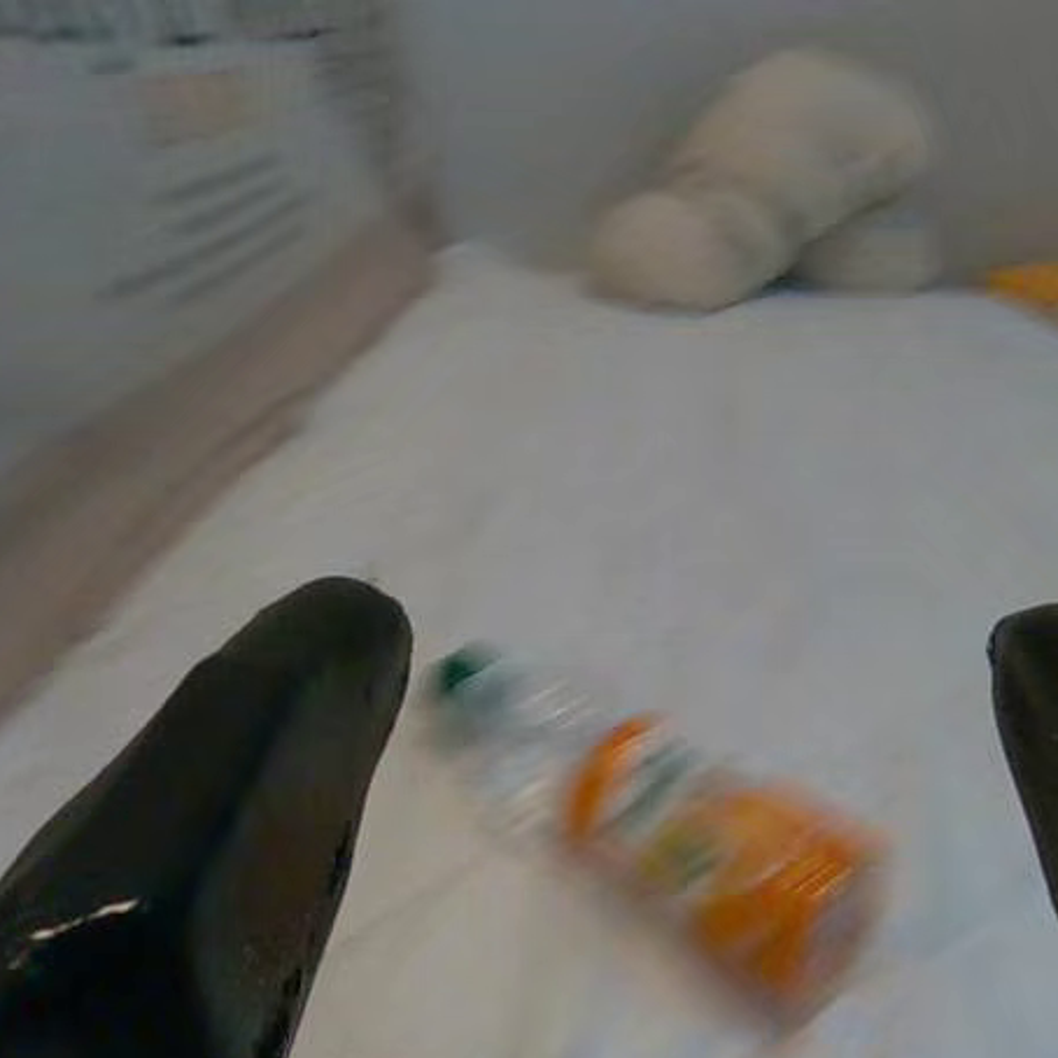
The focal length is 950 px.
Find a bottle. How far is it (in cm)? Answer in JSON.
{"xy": [760, 872], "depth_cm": 29.5}
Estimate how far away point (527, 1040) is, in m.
0.277
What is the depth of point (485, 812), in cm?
35.5
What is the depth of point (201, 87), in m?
0.700
